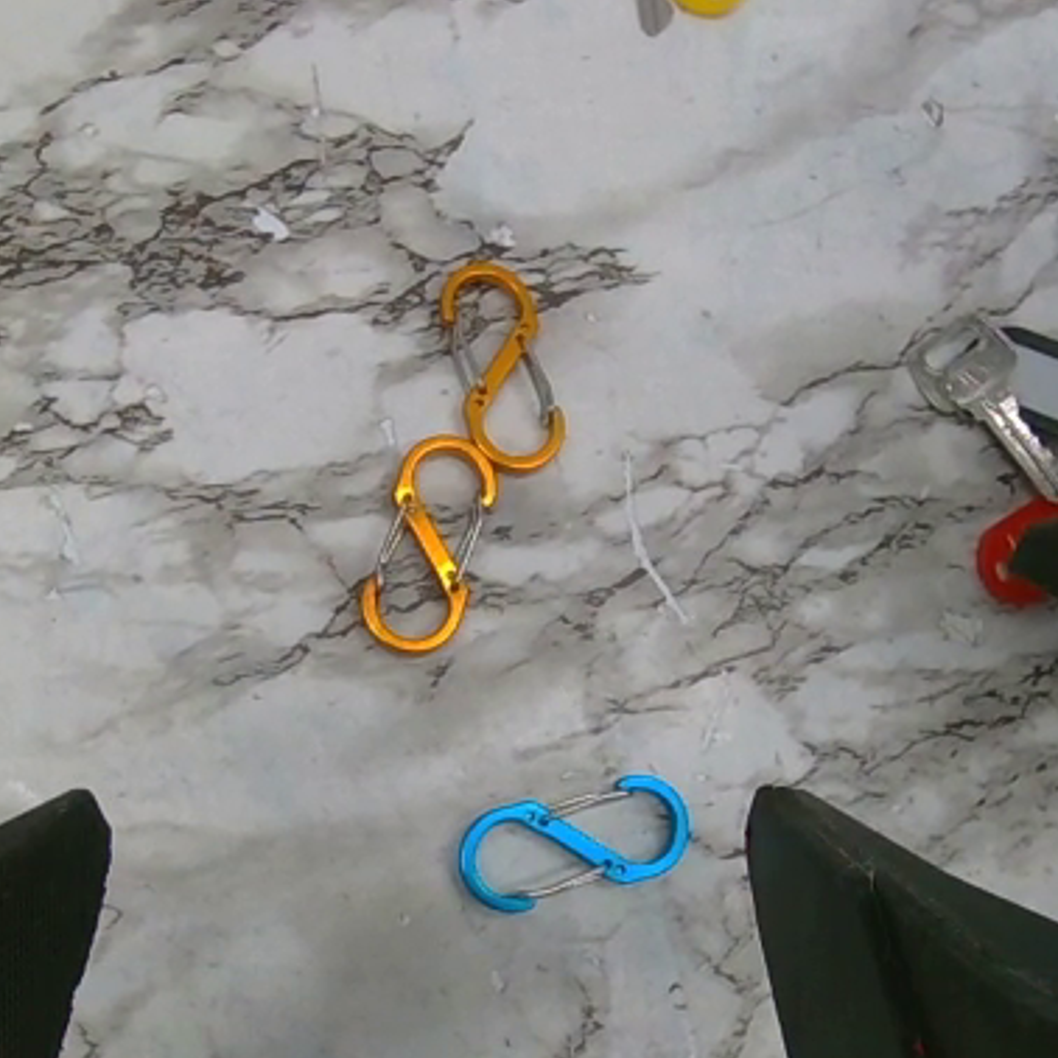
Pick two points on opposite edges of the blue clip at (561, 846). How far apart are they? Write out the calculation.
Actual span ≈ 5.2 cm
Opposite edges: (460, 872), (688, 814)
Span in the image = √((688 − 460)² + (872 − 814)²) = 235 px
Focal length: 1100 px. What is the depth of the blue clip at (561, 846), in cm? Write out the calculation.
Depth = focal length × actual span ÷ span in the image = 1100 × 5.2 ÷ 235 = 24.3 cm
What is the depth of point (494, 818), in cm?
23.5
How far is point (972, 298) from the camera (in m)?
0.29
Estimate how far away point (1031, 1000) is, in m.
0.08
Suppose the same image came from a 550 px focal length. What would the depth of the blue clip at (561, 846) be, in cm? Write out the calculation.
Depth = focal length × actual span ÷ span in the image = 550 × 5.2 ÷ 235 = 12.2 cm
